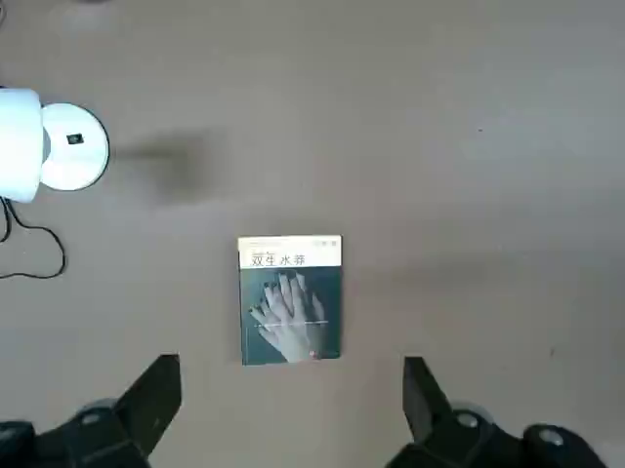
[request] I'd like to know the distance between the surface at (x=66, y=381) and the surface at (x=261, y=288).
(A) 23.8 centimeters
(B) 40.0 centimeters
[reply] (B)
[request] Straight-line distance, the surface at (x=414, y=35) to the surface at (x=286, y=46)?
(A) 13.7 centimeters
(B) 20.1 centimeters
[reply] (B)
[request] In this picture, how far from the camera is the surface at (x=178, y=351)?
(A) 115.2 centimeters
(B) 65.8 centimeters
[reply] (B)
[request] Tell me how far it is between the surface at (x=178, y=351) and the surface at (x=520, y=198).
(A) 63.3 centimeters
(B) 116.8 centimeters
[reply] (A)
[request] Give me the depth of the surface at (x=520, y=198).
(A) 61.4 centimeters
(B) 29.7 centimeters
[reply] (A)
